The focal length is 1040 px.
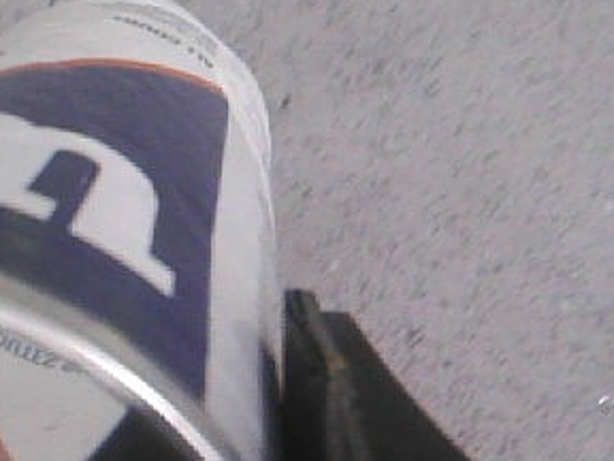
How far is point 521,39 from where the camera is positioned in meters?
0.41

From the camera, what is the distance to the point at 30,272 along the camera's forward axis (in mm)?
91

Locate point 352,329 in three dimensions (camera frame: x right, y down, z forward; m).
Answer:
(0.005, 0.011, 0.118)

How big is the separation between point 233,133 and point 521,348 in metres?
0.23

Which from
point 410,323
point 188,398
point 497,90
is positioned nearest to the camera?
point 188,398

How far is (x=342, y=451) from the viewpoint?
0.09 meters

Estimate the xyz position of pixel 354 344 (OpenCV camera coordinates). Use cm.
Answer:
(0.5, 1.2, 11.4)

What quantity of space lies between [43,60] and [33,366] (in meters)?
0.06

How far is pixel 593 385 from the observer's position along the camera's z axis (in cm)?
38.5

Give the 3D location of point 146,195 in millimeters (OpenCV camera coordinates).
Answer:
(-19, -4, 120)

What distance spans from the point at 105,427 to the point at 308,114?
210 mm

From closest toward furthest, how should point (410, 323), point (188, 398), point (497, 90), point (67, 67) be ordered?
1. point (188, 398)
2. point (67, 67)
3. point (410, 323)
4. point (497, 90)

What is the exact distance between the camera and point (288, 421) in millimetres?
110

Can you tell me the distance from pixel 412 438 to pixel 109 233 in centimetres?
3.6

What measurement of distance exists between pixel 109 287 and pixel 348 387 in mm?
25

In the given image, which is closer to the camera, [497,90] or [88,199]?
[88,199]

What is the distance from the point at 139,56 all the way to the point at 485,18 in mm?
255

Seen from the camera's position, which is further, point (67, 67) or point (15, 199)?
point (67, 67)

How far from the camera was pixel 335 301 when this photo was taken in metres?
0.36

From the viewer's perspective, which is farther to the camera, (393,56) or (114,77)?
(393,56)

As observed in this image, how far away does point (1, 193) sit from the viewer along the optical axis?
10.3cm

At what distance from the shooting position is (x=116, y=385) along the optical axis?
0.289 ft

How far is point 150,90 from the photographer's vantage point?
6.31 inches
